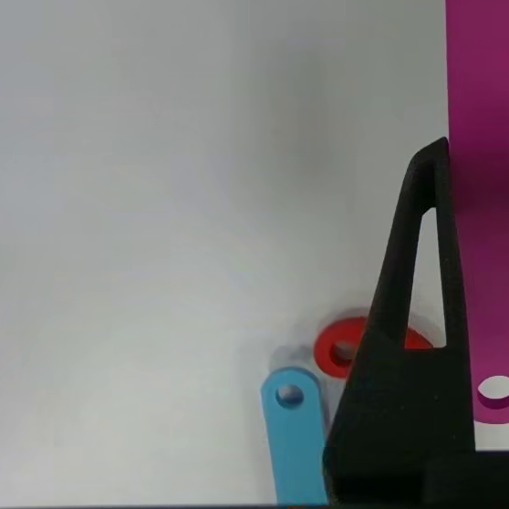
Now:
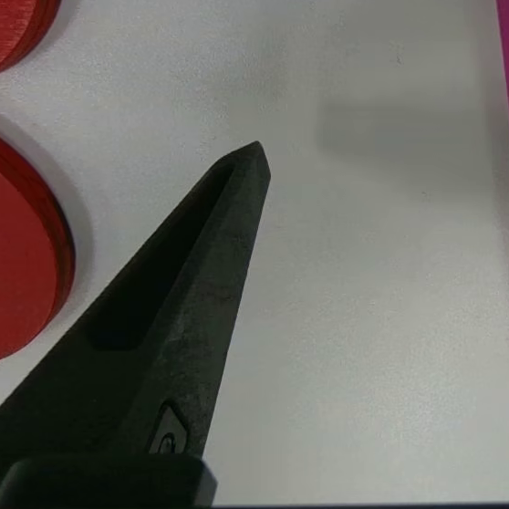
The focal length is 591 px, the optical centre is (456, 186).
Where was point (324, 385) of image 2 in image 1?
out of view
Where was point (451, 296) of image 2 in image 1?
out of view
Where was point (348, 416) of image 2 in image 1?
out of view
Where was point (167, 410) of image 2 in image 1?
on the gripper
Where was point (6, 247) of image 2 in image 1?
out of view
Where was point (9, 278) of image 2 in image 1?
out of view
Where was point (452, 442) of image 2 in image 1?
out of view
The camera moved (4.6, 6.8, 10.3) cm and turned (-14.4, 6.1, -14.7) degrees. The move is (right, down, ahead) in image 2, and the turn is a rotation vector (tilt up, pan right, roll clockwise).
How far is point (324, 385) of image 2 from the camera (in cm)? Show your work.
Match in image 1: out of view, so can't triangulate
Depth by eye ~ 16.7 cm
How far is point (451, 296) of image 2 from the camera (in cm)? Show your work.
Match in image 1: out of view, so can't triangulate
Depth by eye ~ 15.5 cm
